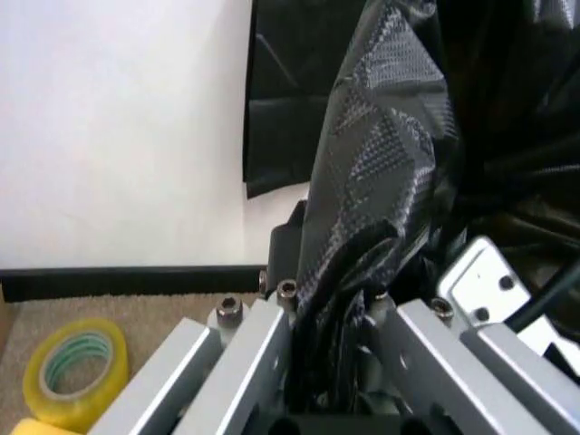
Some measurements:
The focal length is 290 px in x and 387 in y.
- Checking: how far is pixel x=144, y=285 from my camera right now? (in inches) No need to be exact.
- 22 inches.
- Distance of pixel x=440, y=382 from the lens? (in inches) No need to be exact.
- Depth: 3 inches.
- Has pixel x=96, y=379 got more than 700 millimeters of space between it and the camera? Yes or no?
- no
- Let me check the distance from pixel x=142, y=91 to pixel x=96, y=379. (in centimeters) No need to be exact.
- Around 33 centimeters, point to point.
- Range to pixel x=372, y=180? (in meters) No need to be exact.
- The depth is 0.10 meters.
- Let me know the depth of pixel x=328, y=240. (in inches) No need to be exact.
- Roughly 4 inches.
